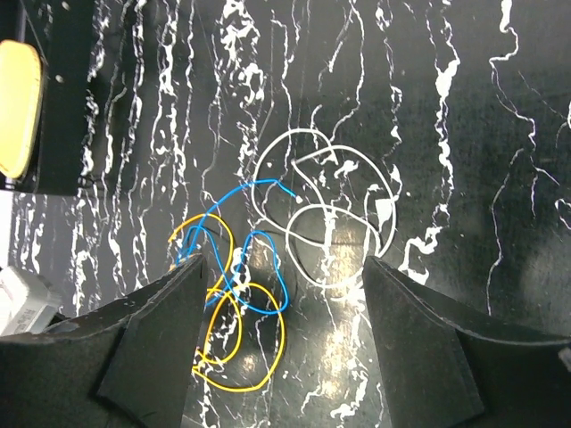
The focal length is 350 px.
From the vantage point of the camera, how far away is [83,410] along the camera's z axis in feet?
0.206

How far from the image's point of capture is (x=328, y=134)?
1.028 ft

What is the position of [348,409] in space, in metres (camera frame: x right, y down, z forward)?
(0.051, 0.164, 0.297)

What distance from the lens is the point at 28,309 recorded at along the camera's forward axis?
0.203 metres

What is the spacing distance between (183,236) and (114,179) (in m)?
0.155

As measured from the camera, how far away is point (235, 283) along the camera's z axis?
36.3 centimetres

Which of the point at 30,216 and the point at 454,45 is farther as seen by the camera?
the point at 30,216

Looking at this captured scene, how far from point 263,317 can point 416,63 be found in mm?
264

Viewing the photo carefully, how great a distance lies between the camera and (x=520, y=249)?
0.237 metres

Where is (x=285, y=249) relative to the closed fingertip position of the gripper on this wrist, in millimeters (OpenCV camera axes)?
(-1, 10, 183)

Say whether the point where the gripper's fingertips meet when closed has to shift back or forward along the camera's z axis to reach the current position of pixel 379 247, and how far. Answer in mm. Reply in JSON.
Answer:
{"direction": "forward", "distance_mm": 137}

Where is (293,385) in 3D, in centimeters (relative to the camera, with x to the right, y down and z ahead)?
(0.5, 15.7, 32.5)

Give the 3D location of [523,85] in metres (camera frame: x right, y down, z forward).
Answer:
(0.162, -0.092, 0.239)

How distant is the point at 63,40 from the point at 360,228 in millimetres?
455

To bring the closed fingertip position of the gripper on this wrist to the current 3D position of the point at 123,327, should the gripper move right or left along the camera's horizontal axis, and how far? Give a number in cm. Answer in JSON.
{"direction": "left", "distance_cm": 3.4}

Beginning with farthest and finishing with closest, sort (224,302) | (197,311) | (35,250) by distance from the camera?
(35,250)
(224,302)
(197,311)

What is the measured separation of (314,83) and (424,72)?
0.318ft

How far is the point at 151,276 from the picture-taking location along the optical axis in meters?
0.431

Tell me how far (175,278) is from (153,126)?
1.231 ft

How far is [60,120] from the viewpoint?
0.456 metres

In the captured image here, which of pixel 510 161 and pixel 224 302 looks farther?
pixel 224 302

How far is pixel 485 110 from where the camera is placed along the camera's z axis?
25.1 centimetres

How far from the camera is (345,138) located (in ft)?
1.001

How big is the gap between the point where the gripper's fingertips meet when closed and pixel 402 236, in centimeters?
15.8

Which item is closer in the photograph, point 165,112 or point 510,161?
point 510,161

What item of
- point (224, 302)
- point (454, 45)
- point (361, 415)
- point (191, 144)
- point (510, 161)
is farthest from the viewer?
point (191, 144)

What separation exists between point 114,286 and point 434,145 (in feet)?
1.405
